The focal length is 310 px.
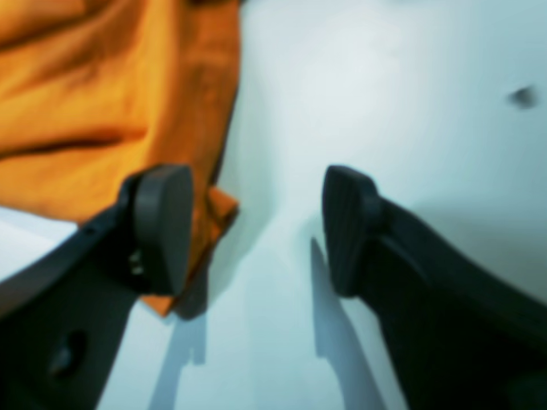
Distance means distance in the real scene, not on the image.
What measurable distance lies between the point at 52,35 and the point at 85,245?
0.599ft

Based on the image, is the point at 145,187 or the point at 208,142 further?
the point at 208,142

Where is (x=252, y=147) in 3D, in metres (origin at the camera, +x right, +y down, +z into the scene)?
(-0.012, -0.030, 0.166)

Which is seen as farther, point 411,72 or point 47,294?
point 411,72

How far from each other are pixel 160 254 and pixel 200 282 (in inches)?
3.39

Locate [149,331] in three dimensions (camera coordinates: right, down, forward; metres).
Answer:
(-0.067, 0.068, 0.164)

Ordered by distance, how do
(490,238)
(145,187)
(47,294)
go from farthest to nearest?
(490,238) → (145,187) → (47,294)

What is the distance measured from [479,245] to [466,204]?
20mm

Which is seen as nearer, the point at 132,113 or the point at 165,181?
the point at 165,181

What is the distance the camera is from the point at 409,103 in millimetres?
159

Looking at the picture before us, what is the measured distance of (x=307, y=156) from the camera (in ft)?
0.532

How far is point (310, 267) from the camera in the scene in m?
0.157

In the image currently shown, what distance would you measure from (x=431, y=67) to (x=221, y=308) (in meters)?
0.160

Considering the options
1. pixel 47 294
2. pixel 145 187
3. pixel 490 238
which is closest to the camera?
pixel 47 294

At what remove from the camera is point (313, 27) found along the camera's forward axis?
16.8 cm

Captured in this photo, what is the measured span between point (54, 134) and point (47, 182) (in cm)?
2.7

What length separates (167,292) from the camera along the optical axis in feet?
0.298

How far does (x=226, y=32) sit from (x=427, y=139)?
120 mm

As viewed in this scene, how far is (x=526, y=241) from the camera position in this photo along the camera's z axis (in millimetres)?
147

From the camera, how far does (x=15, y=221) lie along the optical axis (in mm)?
180

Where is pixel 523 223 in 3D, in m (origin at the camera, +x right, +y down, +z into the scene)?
(0.113, 0.008, 0.148)

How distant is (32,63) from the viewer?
0.179m

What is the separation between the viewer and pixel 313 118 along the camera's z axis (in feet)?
0.537
